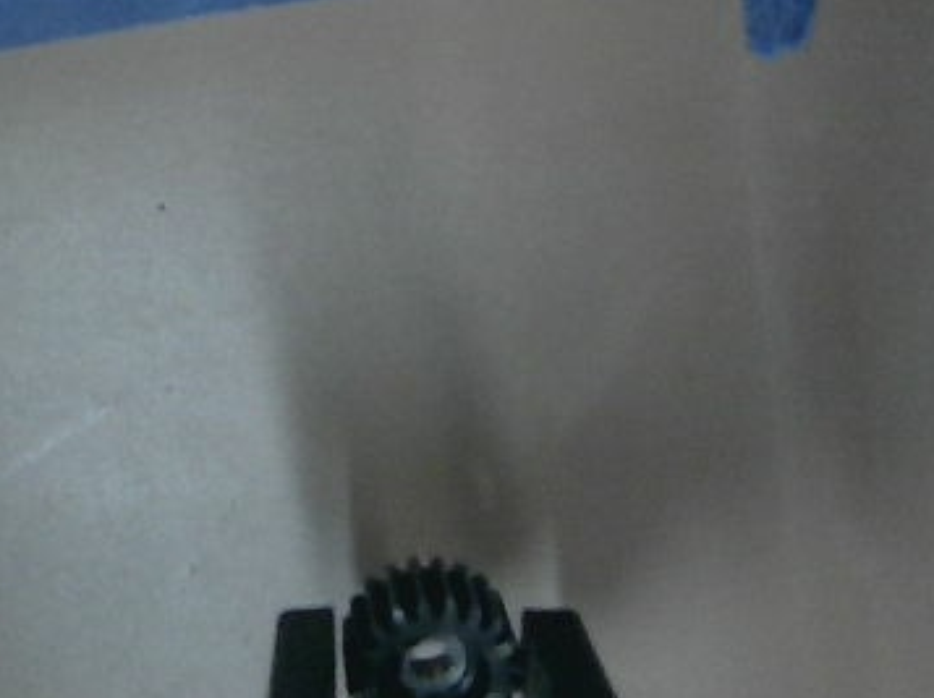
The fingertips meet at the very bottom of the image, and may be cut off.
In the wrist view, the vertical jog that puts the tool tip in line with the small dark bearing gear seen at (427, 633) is 13 mm up.
